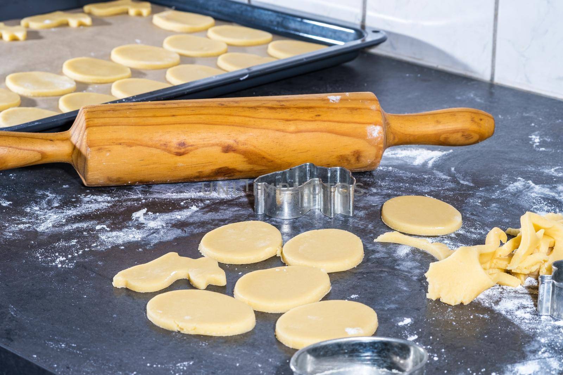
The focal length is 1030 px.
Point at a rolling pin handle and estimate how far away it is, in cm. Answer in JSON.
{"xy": [438, 127], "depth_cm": 81.1}
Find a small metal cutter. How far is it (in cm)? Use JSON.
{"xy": [304, 191], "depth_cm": 75.2}
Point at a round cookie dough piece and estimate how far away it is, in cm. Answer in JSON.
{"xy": [200, 312], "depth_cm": 62.9}
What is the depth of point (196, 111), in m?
0.787
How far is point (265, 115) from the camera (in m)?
0.788
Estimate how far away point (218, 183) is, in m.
0.807
